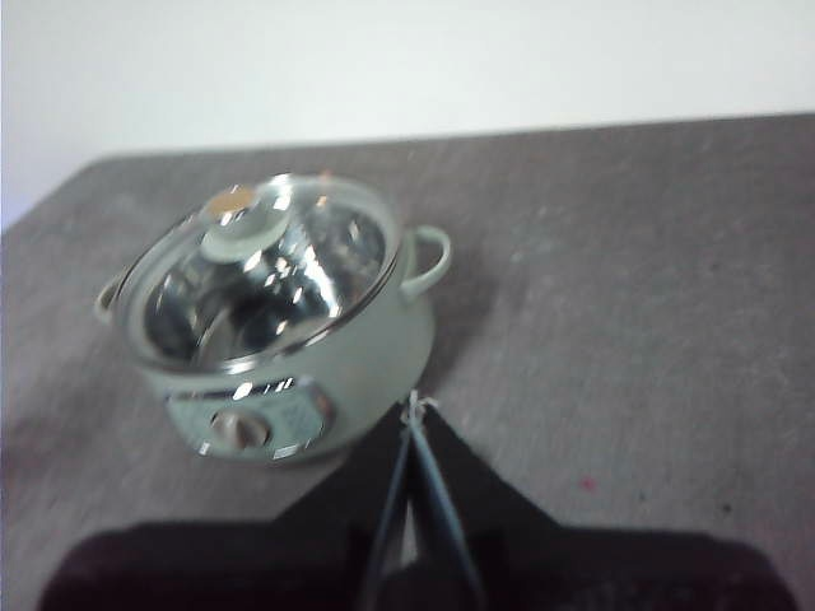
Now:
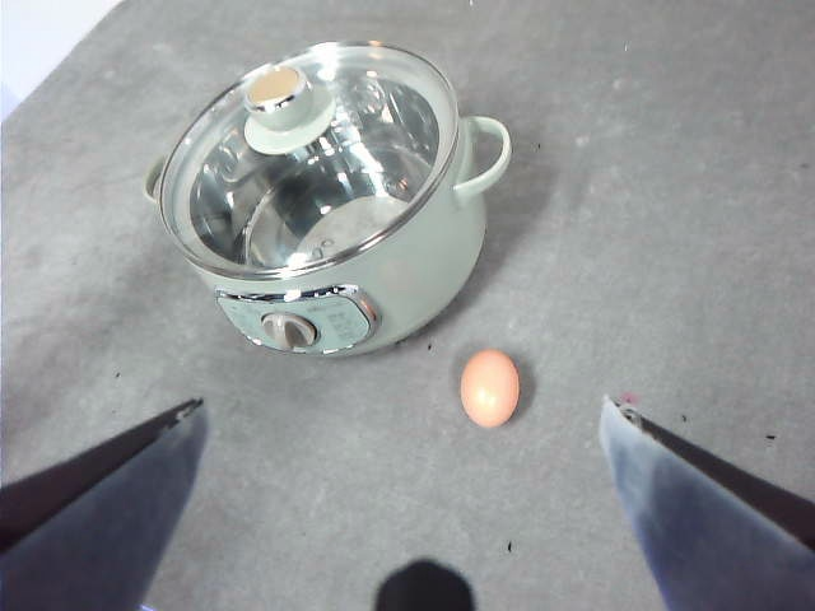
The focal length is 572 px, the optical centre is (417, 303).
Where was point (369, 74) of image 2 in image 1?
[321, 199]
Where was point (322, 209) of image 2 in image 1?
[278, 328]
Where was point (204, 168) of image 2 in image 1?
[164, 281]
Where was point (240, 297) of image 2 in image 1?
[189, 396]
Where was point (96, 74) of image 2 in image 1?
[57, 223]
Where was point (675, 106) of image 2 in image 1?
[595, 225]
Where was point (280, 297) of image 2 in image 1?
[232, 393]
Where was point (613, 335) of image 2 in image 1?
[564, 423]
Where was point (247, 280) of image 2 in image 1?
[198, 377]
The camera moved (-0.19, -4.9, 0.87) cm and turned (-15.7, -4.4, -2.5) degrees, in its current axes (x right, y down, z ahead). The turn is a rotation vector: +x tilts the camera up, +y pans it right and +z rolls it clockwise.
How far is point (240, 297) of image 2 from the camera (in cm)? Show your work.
Same point in image 1: (189, 396)
Lens distortion: small
Corrected for the turn = (189, 396) rotated by (15.7, 4.4, 2.5) degrees = (239, 229)
Shift in y = 229 - 297 = -68 px
Pixels from centre = 229 - 303 = -74 px
Depth = (focal length * move down - pixels from centre * move ahead) / shift = (572 * (-4.9) - (-74) * 0.87) / (-68) = (-2802.8 - (-64.38)) / (-68) = -2738.42 / (-68) = 40.3 cm
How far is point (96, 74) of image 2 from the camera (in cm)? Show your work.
Same point in image 1: (57, 223)
Lens distortion: small
Corrected for the turn = (57, 223) rotated by (15.7, 4.4, 2.5) degrees = (97, 44)
Shift in y = 44 - 74 = -30 px
Pixels from centre = 44 - 303 = -259 px
Depth = (focal length * move down - pixels from centre * move ahead) / shift = (572 * (-4.9) - (-259) * 0.87) / (-30) = (-2802.8 - (-225.33)) / (-30) = -2577.47 / (-30) = 85.9 cm
